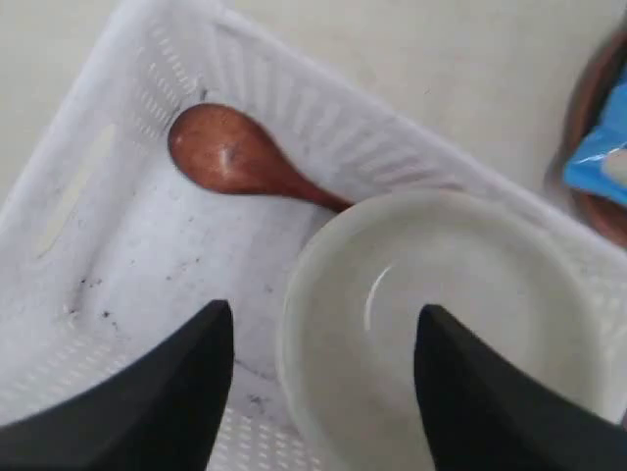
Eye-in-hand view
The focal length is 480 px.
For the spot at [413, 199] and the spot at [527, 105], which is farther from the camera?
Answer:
The spot at [527, 105] lies farther out.
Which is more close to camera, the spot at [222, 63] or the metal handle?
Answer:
I can't answer that: there isn't a metal handle in the photo.
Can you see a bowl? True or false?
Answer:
true
